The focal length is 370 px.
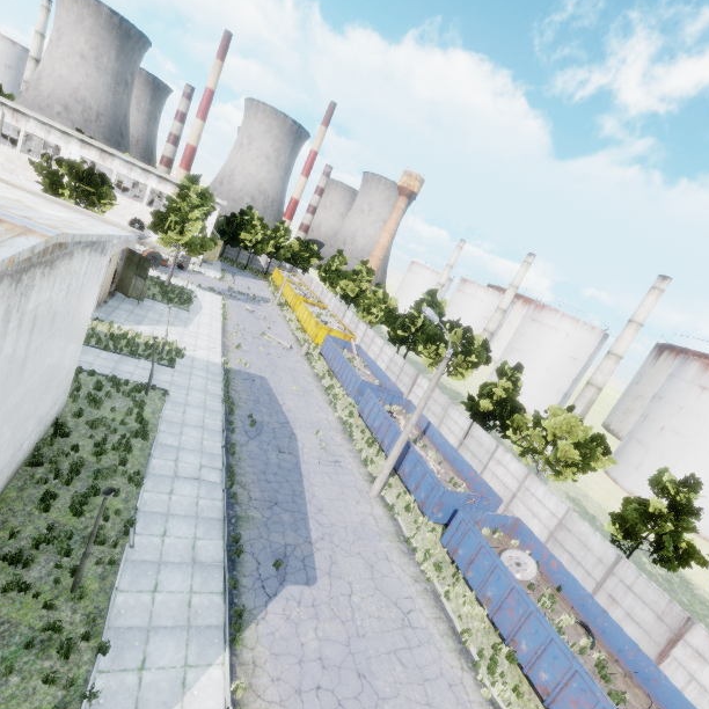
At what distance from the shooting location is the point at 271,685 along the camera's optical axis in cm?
998

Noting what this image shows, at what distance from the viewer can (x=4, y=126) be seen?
60185 mm

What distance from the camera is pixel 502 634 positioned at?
14.9 meters

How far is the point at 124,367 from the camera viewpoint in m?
20.9

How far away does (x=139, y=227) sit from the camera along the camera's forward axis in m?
51.2

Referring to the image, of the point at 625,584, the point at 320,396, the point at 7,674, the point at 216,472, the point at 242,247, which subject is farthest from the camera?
the point at 242,247

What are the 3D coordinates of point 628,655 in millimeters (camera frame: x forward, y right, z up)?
(14746, 10663, -11703)

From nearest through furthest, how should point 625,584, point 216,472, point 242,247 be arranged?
point 216,472
point 625,584
point 242,247

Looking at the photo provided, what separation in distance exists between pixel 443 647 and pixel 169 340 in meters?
24.4

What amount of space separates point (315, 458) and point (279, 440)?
2.27 metres

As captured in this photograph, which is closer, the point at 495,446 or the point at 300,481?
the point at 300,481

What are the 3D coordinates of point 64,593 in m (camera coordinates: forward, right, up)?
(9.74, -7.62, -6.27)

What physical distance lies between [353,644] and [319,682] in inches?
70.1

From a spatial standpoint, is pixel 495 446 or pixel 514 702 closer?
pixel 514 702

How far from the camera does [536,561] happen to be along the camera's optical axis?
18.6m

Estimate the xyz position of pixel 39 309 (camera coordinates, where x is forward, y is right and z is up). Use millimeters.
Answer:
(9138, -7841, 1116)

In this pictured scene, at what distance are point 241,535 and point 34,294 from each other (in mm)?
10339

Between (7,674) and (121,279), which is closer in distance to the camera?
(7,674)

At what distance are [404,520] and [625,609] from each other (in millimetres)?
10506

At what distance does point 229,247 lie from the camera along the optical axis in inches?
3015

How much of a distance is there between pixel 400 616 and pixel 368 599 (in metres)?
1.29

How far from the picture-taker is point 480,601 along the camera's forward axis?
53.2 feet

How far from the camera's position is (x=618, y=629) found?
15.2 metres
